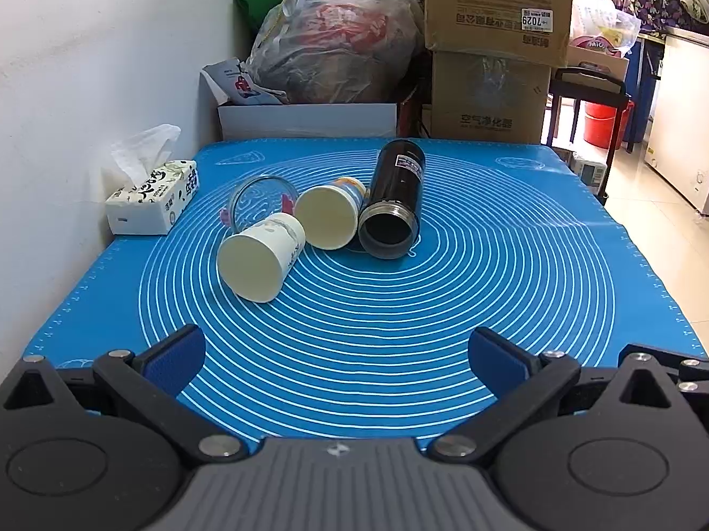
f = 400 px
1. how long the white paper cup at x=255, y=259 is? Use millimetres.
92 millimetres.
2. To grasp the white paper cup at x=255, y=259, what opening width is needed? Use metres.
0.060 metres.
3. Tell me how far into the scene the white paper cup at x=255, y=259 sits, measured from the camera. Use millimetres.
347 millimetres.
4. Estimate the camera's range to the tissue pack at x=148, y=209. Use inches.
17.8 inches.
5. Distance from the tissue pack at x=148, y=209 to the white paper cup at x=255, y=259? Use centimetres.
20.0 centimetres.
